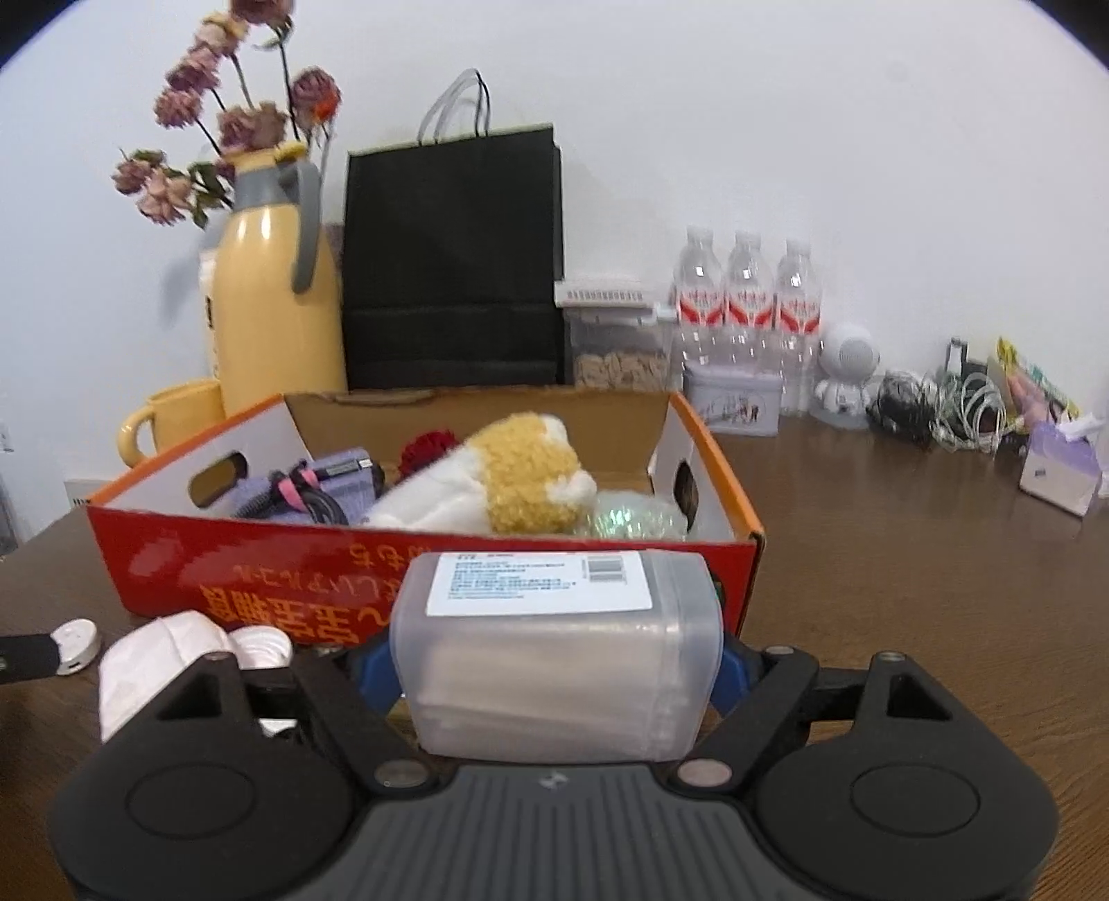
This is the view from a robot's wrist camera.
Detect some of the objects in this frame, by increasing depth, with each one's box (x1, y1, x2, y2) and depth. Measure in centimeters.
red cardboard box: [89, 388, 764, 645]; 18.7 cm
yellow and white plush toy: [363, 413, 597, 535]; 21.2 cm
purple tissue box: [229, 448, 376, 525]; 27.9 cm
dried pink flower: [218, 101, 288, 156]; 35.8 cm
dried pink flower: [290, 67, 342, 130]; 36.6 cm
yellow thermos jug: [212, 143, 347, 415]; 40.6 cm
yellow mug: [117, 378, 225, 467]; 41.7 cm
black paper bag: [342, 127, 565, 388]; 51.0 cm
plastic water bottle: [775, 240, 822, 415]; 53.6 cm
plastic water bottle: [724, 231, 775, 329]; 54.6 cm
plastic water bottle: [673, 227, 724, 326]; 55.3 cm

